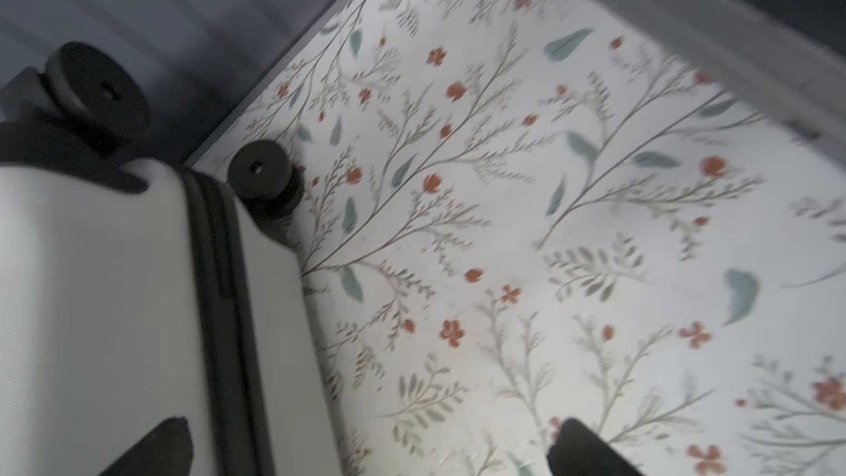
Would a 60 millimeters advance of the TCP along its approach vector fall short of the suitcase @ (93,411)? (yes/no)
No.
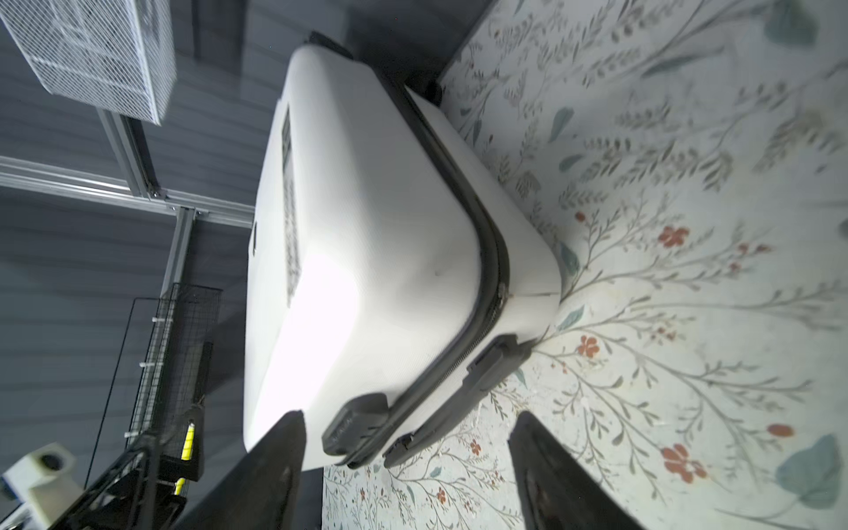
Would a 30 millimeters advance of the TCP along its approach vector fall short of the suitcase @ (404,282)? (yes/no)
Yes.
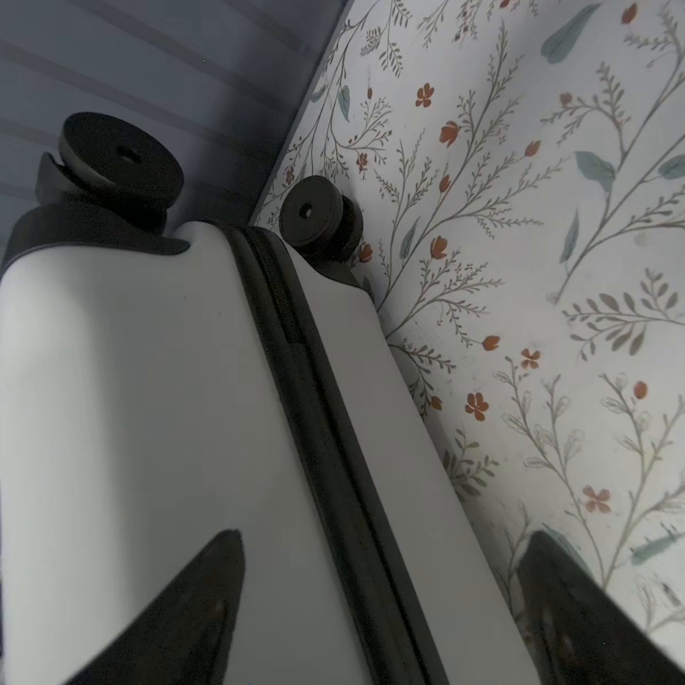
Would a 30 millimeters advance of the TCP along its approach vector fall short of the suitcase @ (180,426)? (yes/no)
Yes.
